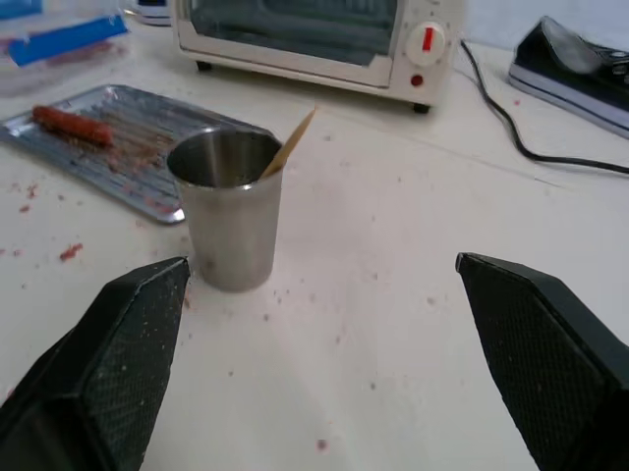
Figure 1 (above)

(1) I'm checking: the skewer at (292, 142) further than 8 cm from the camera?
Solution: yes
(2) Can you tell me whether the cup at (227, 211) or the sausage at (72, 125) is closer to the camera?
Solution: the cup
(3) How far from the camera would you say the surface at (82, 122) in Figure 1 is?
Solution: 36 cm
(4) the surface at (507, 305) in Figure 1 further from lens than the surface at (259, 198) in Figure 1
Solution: no
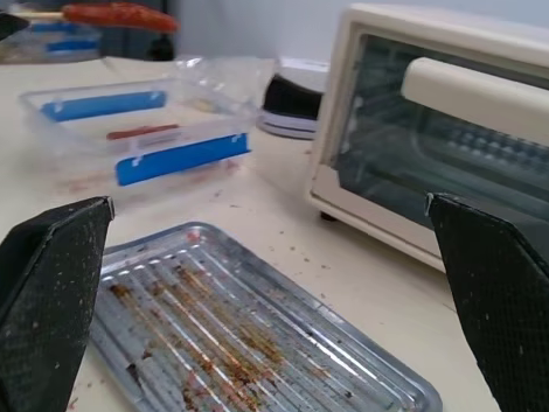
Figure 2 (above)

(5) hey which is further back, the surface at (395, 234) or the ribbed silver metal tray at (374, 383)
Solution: the surface at (395, 234)
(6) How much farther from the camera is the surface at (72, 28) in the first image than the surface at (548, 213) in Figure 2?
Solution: 13 cm
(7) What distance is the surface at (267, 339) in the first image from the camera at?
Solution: 22 cm
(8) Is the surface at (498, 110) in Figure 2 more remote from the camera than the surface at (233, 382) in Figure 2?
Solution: yes
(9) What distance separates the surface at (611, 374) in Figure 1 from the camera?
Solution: 6 cm
